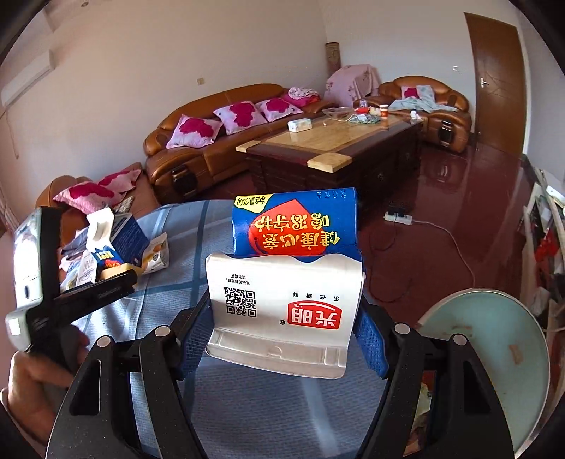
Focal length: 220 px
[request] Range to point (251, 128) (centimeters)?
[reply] 203.5 cm
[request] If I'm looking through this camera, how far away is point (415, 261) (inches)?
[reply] 35.2 in
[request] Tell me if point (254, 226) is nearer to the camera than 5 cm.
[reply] no
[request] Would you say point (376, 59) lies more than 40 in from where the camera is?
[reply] yes
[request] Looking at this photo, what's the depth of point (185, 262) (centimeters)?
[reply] 28.1 cm
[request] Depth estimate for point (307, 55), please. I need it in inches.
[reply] 110.4 in
